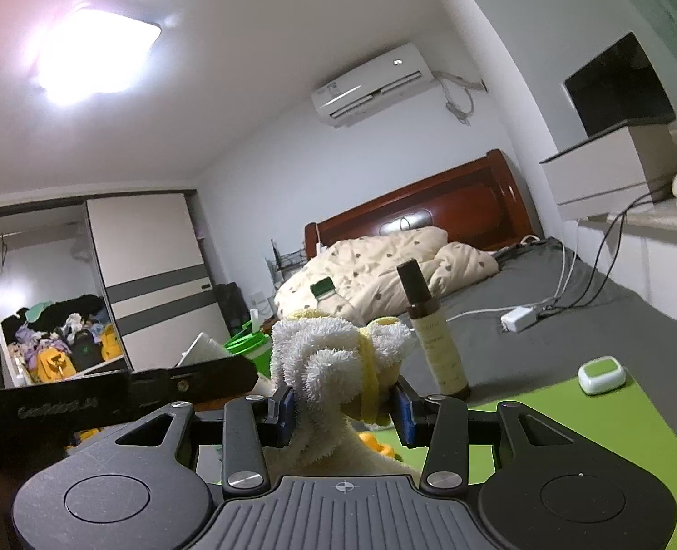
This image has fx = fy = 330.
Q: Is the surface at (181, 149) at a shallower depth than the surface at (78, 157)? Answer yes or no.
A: no
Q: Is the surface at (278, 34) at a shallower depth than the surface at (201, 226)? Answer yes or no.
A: yes
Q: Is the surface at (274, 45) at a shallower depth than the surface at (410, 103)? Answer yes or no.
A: yes
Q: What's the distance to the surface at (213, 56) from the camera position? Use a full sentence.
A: The surface at (213, 56) appears at a camera distance of 1.55 meters.
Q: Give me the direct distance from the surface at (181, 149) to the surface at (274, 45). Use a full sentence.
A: Going straight from the surface at (181, 149) to the surface at (274, 45) covers 1.13 meters.
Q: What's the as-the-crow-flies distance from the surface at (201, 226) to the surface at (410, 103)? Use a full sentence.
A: The real-world distance between the surface at (201, 226) and the surface at (410, 103) is approximately 2.00 meters.
